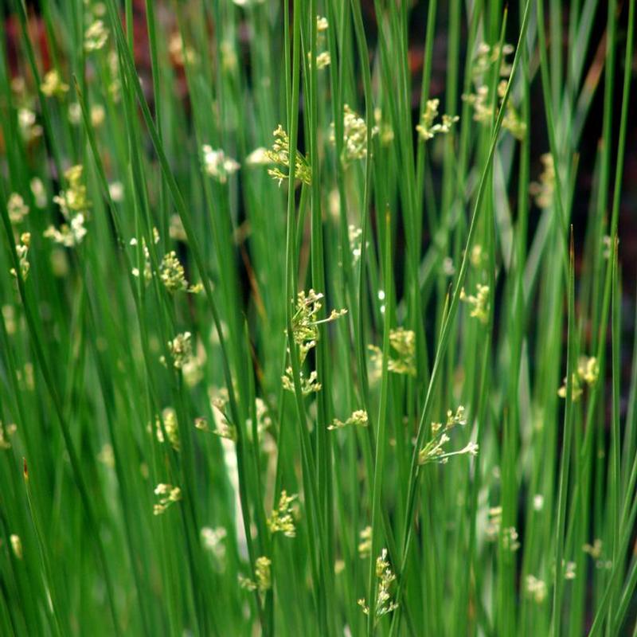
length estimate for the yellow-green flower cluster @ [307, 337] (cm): 4.8
